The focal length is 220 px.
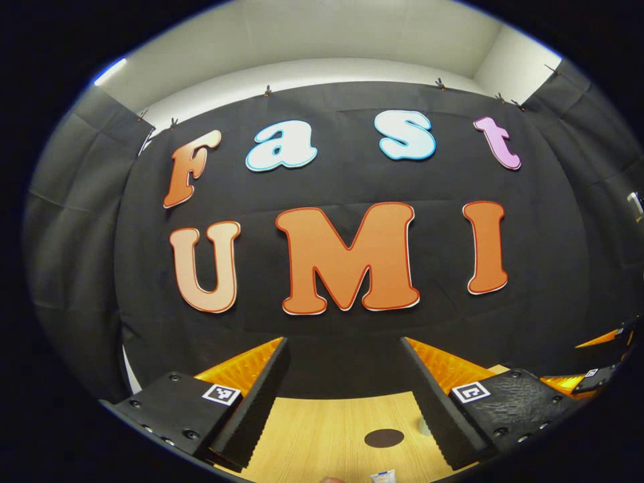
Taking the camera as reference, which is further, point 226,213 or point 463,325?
point 226,213

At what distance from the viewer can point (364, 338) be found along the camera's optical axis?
0.505m

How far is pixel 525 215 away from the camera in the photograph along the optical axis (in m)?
0.460

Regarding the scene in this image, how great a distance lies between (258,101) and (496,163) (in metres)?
0.929

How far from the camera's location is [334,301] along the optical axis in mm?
525

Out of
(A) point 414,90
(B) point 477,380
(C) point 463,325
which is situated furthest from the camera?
(A) point 414,90

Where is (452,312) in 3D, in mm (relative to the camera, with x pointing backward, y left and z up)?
(-477, -351, -220)

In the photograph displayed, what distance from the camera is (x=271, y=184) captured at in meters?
0.594

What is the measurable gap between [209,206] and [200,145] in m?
0.336

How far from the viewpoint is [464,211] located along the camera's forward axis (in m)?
0.502

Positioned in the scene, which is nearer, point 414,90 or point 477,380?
point 477,380

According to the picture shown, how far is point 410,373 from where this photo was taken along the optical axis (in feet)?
0.321

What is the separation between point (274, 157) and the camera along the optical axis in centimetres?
60.4

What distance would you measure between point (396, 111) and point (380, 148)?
206mm

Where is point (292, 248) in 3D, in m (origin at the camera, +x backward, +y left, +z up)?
(-0.554, 0.076, -0.021)

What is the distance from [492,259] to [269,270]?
0.634 meters

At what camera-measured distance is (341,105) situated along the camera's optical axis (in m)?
0.605

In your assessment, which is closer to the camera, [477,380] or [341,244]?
[477,380]

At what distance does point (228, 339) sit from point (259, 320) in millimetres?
149

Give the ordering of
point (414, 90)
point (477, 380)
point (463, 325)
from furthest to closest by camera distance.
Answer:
point (414, 90) → point (463, 325) → point (477, 380)

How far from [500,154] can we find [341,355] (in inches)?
35.74

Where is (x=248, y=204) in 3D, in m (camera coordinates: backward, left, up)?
(-0.597, 0.217, 0.124)

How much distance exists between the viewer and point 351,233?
53.9 centimetres
